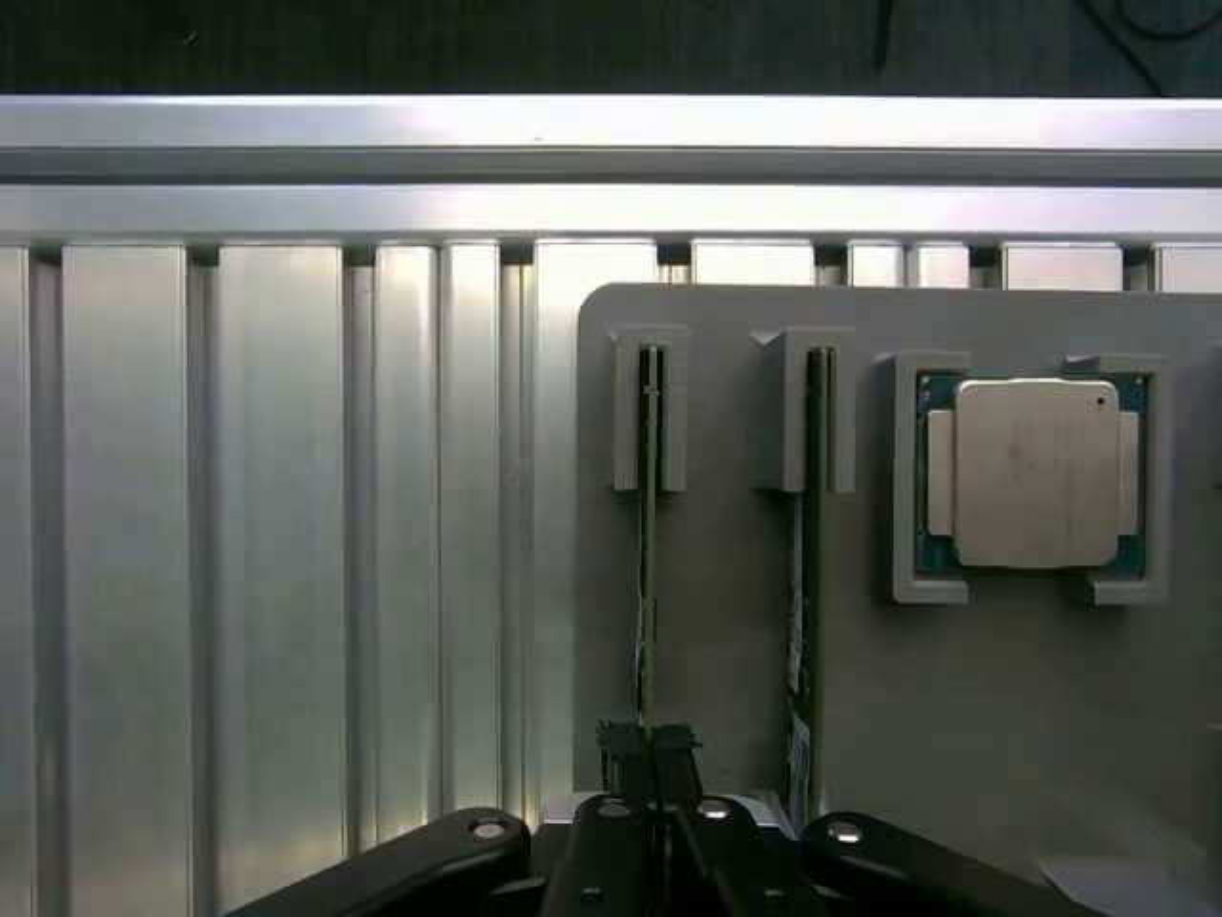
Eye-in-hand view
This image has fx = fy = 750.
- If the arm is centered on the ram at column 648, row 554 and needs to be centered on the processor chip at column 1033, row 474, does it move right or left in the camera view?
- Right.
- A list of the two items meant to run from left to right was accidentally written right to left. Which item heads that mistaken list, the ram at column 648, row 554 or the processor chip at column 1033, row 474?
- The processor chip.
